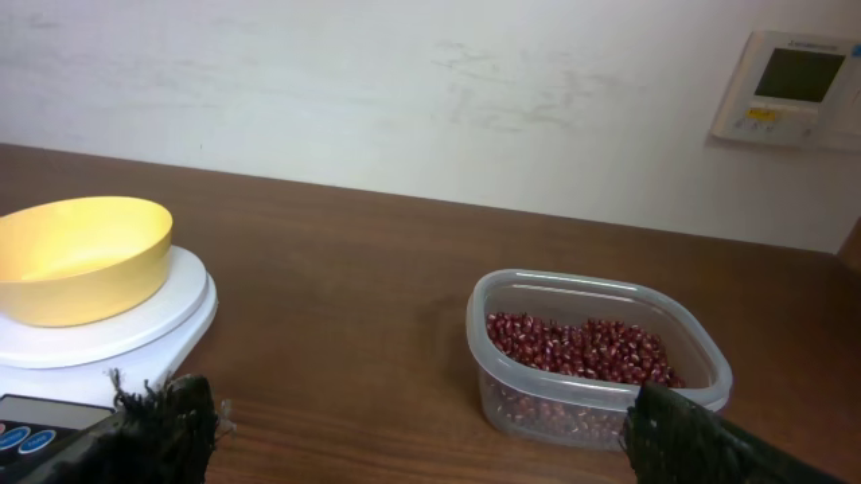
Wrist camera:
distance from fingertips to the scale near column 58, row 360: 28.8 centimetres
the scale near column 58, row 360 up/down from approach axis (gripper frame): Down: 10.7 centimetres
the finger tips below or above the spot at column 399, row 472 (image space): Above
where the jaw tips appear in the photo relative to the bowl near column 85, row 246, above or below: Below
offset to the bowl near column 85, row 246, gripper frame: Left: 27.4 centimetres, down: 7.6 centimetres, forward: 23.8 centimetres
